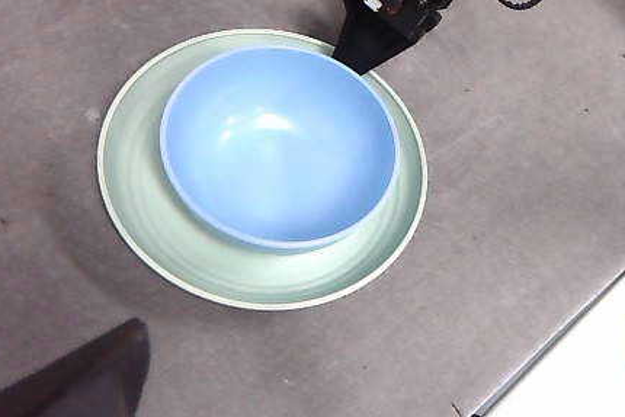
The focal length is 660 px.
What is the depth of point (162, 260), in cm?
36.5
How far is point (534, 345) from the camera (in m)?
0.422
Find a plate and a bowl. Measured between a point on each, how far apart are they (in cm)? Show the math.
Plate: pixel (150, 220), depth ≈ 38.5 cm
Bowl: pixel (281, 147), depth ≈ 43.7 cm
Offset across the image ≈ 8.1 cm
Depth offset = 43.7 - 38.5 = 5.2 cm
Total distance = √(offset across the image² + depth offset²) = √(8.1² + 5.2²) = 9.6 cm
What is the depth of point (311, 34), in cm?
50.0
